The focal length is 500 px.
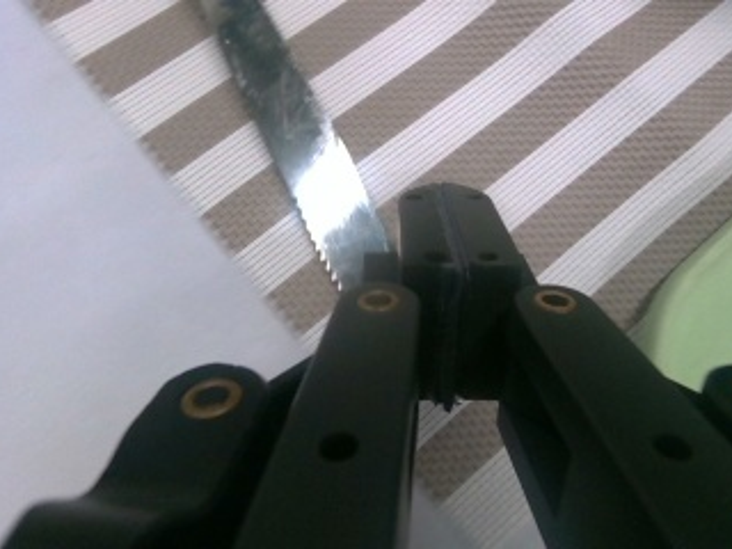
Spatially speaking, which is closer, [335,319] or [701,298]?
[335,319]

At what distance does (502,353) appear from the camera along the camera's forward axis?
0.085 meters

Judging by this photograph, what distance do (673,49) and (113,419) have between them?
0.152 m

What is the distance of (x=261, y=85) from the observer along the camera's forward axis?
11.3 cm

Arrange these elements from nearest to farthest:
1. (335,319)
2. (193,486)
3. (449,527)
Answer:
(193,486), (335,319), (449,527)

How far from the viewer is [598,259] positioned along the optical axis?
0.353ft

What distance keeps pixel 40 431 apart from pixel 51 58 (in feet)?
0.264

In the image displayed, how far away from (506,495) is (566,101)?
0.292ft

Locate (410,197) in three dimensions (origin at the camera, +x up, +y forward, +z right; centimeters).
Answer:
(1.7, 10.9, 1.0)

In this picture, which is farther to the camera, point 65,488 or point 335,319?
point 65,488

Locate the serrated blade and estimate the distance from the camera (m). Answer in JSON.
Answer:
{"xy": [298, 138], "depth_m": 0.112}

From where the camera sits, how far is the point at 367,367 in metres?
0.065

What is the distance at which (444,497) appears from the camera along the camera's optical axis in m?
0.101

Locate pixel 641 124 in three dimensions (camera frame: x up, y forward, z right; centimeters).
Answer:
(3.5, 11.2, 6.5)

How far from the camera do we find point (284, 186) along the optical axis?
11.1 centimetres

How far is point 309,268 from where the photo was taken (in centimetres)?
10.8

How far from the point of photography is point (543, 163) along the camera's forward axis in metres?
0.111

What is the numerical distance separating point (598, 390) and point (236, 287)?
0.246 feet
